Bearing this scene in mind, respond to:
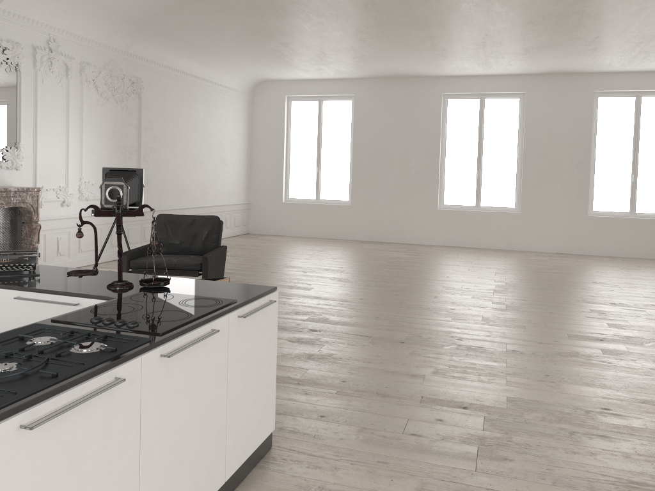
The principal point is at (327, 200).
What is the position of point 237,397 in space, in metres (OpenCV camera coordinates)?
(-0.42, 0.92, 2.62)

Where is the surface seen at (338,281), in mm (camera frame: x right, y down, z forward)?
(159, 1158, 8049)

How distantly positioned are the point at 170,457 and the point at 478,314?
481 centimetres

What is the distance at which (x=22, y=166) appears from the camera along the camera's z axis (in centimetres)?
748

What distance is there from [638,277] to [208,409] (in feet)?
29.0

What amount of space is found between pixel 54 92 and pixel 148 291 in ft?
20.7

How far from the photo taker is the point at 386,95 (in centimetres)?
1314

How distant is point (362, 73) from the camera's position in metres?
12.7

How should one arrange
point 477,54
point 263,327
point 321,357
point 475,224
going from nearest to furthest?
point 263,327 → point 321,357 → point 477,54 → point 475,224

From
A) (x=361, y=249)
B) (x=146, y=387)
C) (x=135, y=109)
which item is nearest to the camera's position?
(x=146, y=387)

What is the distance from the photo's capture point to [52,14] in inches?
307

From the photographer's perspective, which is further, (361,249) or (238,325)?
(361,249)

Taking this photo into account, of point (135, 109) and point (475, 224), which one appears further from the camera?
point (475, 224)

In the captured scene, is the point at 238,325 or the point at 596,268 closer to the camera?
the point at 238,325

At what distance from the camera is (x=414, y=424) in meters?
3.44

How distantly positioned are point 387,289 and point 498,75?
6.85 metres

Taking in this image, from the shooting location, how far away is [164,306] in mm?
2501

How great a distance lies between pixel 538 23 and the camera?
826 cm

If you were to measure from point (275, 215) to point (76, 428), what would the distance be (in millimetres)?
12472

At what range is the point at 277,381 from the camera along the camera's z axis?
4.07m

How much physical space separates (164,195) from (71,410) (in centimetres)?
940

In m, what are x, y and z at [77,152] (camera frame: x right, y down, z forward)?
(-3.74, -0.72, 8.45)

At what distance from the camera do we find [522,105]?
12395 mm
